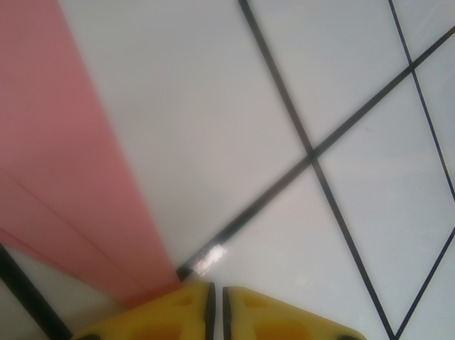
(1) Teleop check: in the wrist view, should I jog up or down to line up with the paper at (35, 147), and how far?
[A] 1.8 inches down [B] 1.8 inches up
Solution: B
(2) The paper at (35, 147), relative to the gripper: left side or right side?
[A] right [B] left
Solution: B
